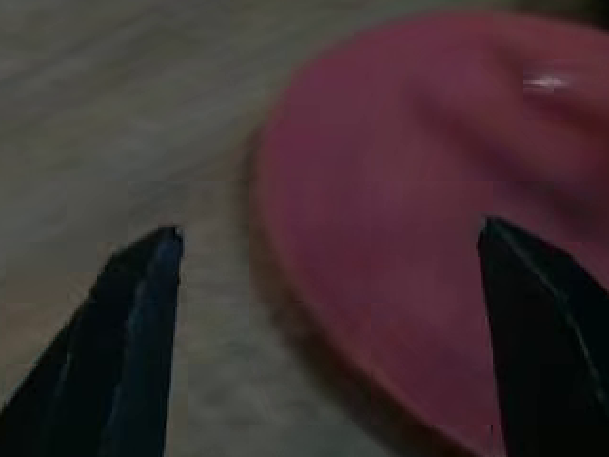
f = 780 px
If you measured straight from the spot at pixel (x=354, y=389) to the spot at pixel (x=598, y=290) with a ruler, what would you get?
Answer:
~0.130 meters
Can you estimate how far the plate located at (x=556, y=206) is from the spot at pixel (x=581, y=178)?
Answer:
~0.019 meters
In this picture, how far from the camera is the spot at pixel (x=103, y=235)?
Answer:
~0.234 meters
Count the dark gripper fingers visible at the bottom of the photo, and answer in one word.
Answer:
Two
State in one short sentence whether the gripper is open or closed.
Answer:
The gripper is open, with its fingers spread apart.
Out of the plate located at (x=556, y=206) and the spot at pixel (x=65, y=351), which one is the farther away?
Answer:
the plate located at (x=556, y=206)
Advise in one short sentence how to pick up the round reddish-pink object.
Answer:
Grip it by its rim and keep it level as you lift.
